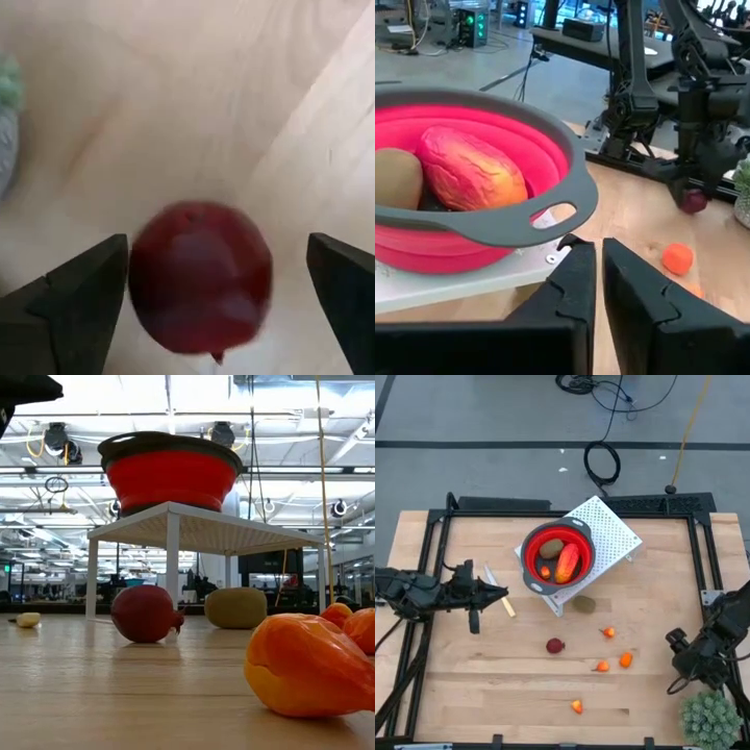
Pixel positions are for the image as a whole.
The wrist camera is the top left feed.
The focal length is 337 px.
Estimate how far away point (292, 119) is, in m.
0.12
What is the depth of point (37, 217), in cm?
15.0
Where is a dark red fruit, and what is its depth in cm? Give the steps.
Position in the image: (201, 276)
Opposite edges: (185, 353), (215, 202)
Size in the image = sqrt((215 - 185)**2 + (353 - 202)**2) = 154 px
Actual size ~ 4.6 cm
Distance from the camera = focal length * actual size / size in the image = 337 * 4.6 / 154 = 10.1 cm
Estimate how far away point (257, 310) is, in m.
0.10
